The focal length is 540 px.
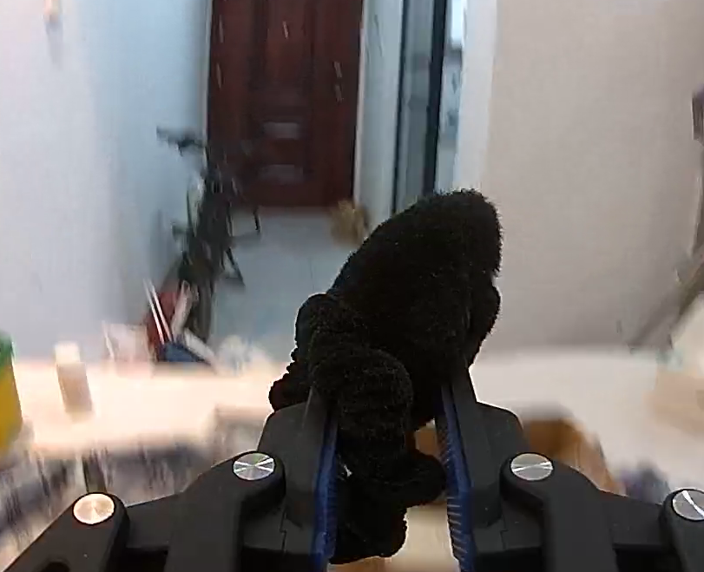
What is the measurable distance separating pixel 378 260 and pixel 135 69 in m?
2.165

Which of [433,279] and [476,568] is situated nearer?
[476,568]

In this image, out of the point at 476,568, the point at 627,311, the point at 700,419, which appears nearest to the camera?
the point at 476,568

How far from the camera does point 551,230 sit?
5.570 ft

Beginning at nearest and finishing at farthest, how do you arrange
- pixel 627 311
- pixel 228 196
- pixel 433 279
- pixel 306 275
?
1. pixel 433 279
2. pixel 627 311
3. pixel 228 196
4. pixel 306 275

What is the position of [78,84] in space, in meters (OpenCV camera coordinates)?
(-0.810, -0.559, 1.329)

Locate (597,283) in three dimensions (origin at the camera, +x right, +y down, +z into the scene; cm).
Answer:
(88.7, 0.6, 179.5)

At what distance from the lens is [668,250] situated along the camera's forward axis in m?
1.795

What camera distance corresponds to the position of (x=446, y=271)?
109 millimetres

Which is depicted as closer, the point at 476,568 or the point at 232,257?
the point at 476,568

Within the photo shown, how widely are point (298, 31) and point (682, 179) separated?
10.108ft

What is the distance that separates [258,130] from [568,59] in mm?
2919

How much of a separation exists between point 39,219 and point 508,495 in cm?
136.8

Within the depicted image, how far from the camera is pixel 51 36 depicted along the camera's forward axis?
1096mm

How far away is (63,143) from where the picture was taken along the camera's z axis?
4.210 ft

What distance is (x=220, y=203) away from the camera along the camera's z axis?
96.94 inches

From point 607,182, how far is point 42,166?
68.45 inches

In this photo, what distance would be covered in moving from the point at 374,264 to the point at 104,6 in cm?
179.6

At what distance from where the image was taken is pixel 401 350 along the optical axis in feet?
0.346

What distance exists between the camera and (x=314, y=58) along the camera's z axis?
3855mm

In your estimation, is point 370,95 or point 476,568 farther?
point 370,95

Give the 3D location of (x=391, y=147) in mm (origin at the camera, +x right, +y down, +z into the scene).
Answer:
(243, -872, 3278)

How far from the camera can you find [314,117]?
4021 millimetres
